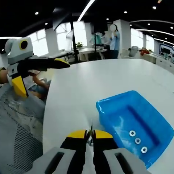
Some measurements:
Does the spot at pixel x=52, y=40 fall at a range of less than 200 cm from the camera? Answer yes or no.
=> no
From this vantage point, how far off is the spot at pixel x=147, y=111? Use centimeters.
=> Close to 13.5 cm.
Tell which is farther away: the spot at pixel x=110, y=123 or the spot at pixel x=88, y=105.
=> The spot at pixel x=88, y=105 is further away.
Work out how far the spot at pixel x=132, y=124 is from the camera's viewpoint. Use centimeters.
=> Depth: 14.8 cm.
